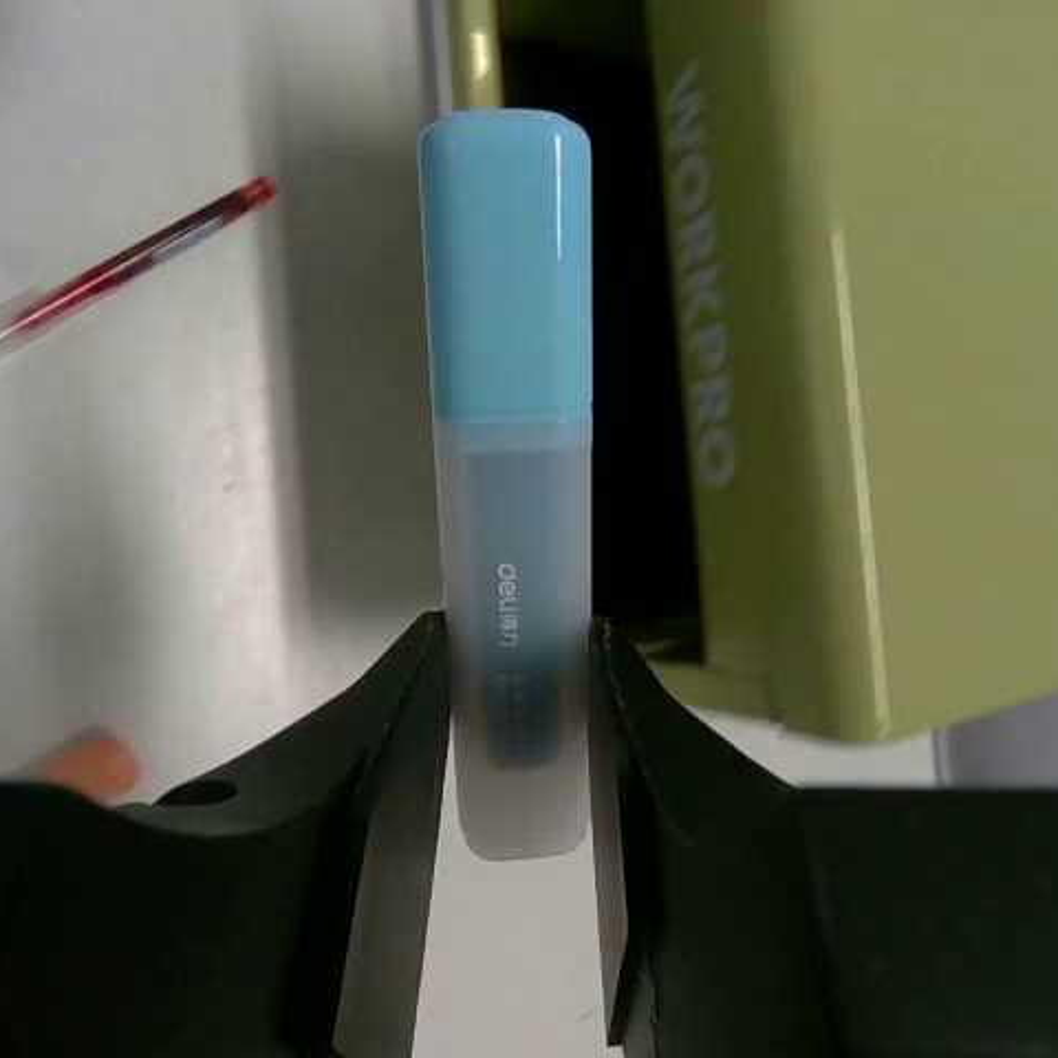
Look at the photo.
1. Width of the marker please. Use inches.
Just about 0.9 in.
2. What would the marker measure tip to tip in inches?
I'd say 4.5 in.
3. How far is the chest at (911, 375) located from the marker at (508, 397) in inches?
That's roughly 6.4 in.
